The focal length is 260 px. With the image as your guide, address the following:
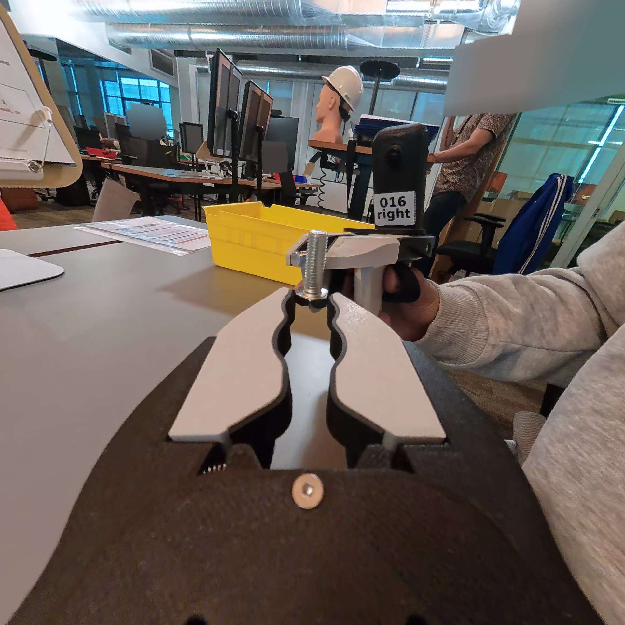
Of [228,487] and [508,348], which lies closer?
[228,487]

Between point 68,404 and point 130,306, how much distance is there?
0.532 ft

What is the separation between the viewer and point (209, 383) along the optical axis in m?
0.077

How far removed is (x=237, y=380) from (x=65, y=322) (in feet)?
1.072

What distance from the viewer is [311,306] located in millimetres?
135

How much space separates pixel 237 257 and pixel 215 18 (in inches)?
228.08

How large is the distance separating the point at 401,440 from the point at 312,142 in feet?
6.083

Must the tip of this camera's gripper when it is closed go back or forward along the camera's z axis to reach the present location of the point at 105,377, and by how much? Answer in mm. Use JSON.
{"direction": "forward", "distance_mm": 85}

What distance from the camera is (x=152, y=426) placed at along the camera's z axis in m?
0.066

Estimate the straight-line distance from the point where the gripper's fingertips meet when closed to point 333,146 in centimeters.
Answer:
170.1

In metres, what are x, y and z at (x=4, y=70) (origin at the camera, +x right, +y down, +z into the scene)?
(-0.359, -0.282, 0.305)

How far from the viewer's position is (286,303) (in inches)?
4.72

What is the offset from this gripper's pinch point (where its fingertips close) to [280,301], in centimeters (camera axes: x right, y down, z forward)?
(-1.3, 0.4, -2.7)

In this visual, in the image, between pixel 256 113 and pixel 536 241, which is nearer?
pixel 256 113

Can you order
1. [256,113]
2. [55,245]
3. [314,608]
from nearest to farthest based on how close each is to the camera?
[314,608] → [55,245] → [256,113]

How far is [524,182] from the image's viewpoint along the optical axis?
14.984 feet

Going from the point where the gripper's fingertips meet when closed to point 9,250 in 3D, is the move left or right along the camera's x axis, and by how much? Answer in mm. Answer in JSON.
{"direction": "left", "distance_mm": 486}

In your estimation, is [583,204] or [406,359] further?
[583,204]

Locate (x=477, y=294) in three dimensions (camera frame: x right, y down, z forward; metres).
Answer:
(0.162, -0.018, 0.257)

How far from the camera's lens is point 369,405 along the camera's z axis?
0.232ft

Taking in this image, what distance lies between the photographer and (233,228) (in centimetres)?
44.3

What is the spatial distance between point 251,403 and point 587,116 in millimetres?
6714

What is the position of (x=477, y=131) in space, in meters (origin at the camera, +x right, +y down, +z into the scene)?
(1.103, -1.212, 1.755)

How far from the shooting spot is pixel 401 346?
0.091m

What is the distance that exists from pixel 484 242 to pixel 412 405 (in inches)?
93.22

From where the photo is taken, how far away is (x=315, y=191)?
14.926 ft

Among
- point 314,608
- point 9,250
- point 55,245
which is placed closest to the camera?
point 314,608
